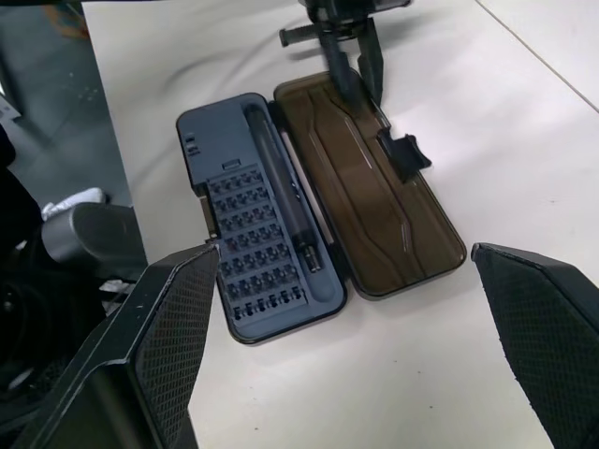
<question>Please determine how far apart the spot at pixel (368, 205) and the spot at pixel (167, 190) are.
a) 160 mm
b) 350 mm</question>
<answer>a</answer>
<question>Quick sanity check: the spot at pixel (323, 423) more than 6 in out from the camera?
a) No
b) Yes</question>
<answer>b</answer>
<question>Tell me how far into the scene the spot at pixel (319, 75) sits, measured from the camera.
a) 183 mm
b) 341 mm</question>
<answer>b</answer>
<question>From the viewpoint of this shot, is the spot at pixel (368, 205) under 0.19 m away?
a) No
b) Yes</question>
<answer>a</answer>
